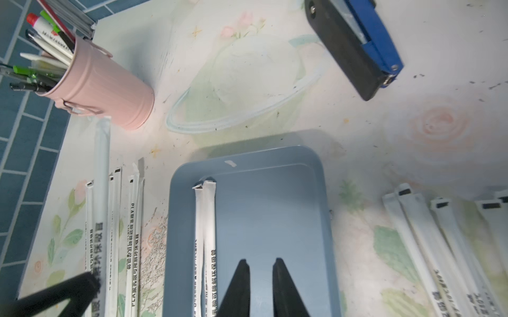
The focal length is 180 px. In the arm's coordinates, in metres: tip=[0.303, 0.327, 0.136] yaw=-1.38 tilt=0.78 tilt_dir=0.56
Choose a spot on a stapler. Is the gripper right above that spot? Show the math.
Stapler: at (346, 23)
Spot straight below the gripper: (292, 237)
Gap right in the picture ≈ 0.078 m
Gap up in the picture ≈ 0.222 m
Picture right, in the arm's axes = (cos(yaw), sin(yaw)) = (cos(-1.38), sin(-1.38)) = (0.190, -0.982)
Picture up, in the arm's axes = (-sin(yaw), cos(yaw)) = (0.982, 0.190)
Move = gap right · picture right + gap up · picture up = 0.078 · (0.190, -0.982) + 0.222 · (0.982, 0.190) = (0.233, -0.034) m
Target = tip + move = (0.303, 0.327) + (0.233, -0.034) = (0.536, 0.293) m
Length of the move = √(0.233² + (-0.034)²) = 0.235 m
Lined up (within 0.02 m)? 0.235 ≥ 0.02, so no
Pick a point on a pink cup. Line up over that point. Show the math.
Pink cup: at (96, 89)
Spot straight below the gripper: (292, 237)
Gap right in the picture ≈ -0.254 m
Gap up in the picture ≈ 0.182 m
Picture right, in the arm's axes = (cos(yaw), sin(yaw)) = (cos(-1.38), sin(-1.38)) = (0.190, -0.982)
Picture up, in the arm's axes = (-sin(yaw), cos(yaw)) = (0.982, 0.190)
Move = gap right · picture right + gap up · picture up = -0.254 · (0.190, -0.982) + 0.182 · (0.982, 0.190) = (0.130, 0.284) m
Target = tip + move = (0.303, 0.327) + (0.130, 0.284) = (0.433, 0.611) m
Length of the move = √(0.130² + 0.284²) = 0.312 m
Lined up before the move (within 0.02 m)? 0.312 ≥ 0.02, so no
